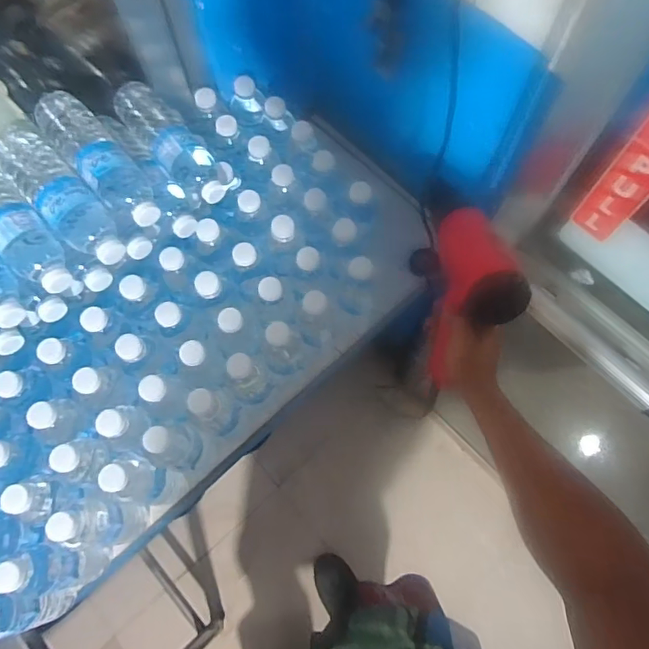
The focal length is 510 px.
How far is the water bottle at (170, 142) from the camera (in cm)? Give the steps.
Edge pixels: (123, 84), (221, 200)
Real size ≈ 21.0 cm
Size in pixels = √((221 - 123)² + (200 - 84)²) = 152 px
Depth = focal length · real size / size in pixels = 510 · 21.0 / 152 = 70.5 cm
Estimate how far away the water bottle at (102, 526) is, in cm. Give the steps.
Edge pixels: (45, 523), (147, 523)
Real size ≈ 13.1 cm
Size in pixels = 147 - 45 = 102 px
Depth = focal length · real size / size in pixels = 510 · 13.1 / 102 = 65.5 cm
